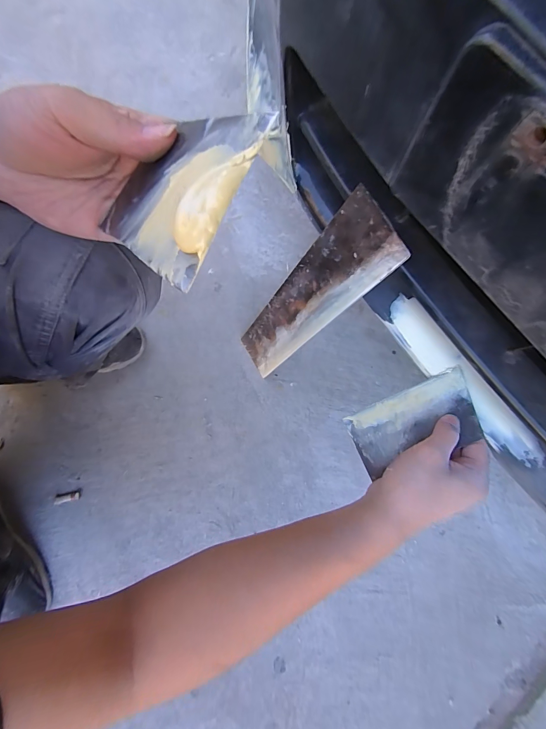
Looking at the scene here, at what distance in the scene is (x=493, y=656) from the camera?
52.3 centimetres

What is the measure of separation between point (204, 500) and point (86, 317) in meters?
0.410

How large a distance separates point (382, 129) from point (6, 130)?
236mm

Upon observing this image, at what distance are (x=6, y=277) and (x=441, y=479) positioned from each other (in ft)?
1.230

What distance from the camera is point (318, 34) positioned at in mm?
242

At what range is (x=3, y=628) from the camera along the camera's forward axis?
8.83 inches

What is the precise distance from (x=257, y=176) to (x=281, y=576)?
72.2cm

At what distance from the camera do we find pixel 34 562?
51.3cm

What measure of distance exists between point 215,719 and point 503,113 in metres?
0.761

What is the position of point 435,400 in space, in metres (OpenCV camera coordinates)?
(0.175, 0.038, 0.348)

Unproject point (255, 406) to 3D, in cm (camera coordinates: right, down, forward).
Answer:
(-3.3, 7.7, 59.6)

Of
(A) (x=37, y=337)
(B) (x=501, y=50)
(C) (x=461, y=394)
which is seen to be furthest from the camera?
(C) (x=461, y=394)

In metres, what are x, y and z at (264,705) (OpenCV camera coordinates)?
(-0.013, 0.518, 0.502)

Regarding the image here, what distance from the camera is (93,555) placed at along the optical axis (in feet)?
1.741

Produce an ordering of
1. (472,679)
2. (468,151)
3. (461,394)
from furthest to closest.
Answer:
(472,679) → (461,394) → (468,151)

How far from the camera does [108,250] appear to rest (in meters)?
0.235

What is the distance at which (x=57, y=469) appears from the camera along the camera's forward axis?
559 millimetres

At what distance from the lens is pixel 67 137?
0.551ft

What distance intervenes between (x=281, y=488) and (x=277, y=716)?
32.3 cm

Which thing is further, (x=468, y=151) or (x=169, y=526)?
(x=169, y=526)

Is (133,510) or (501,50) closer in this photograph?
(501,50)

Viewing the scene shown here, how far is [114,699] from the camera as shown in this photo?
0.746 feet

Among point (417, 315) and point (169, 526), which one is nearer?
point (417, 315)
